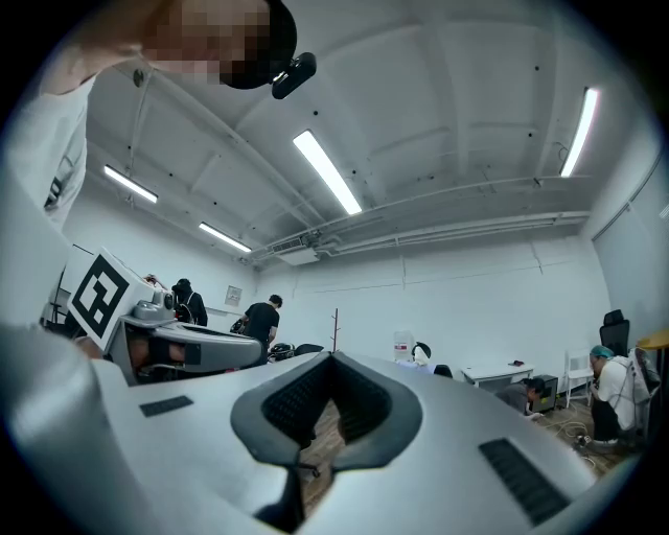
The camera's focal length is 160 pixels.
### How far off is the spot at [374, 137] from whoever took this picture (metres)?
1.725 metres

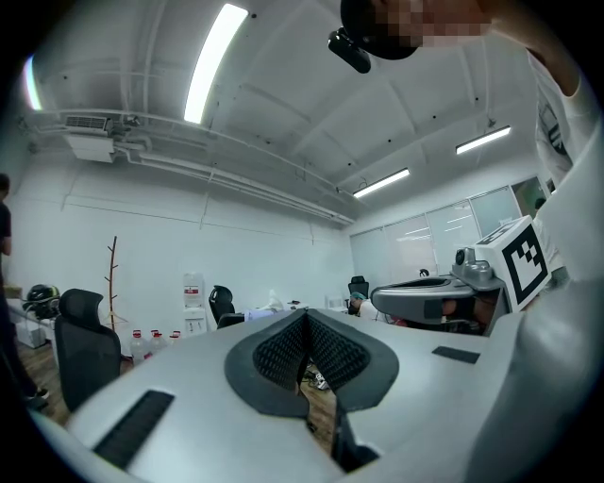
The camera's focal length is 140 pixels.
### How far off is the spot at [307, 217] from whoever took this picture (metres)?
3.488 metres

